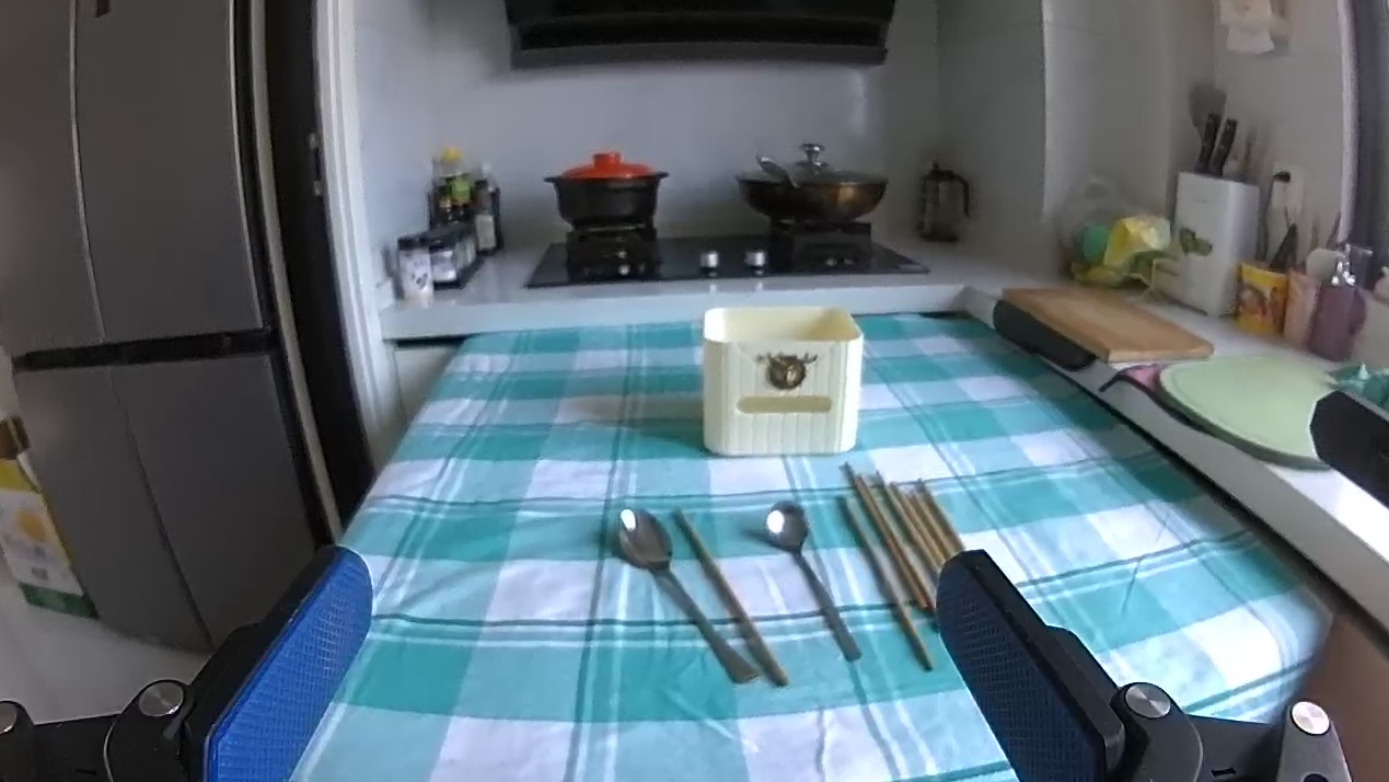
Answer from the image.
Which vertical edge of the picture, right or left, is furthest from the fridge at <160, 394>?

Right.

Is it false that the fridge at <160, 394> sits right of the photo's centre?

Yes.

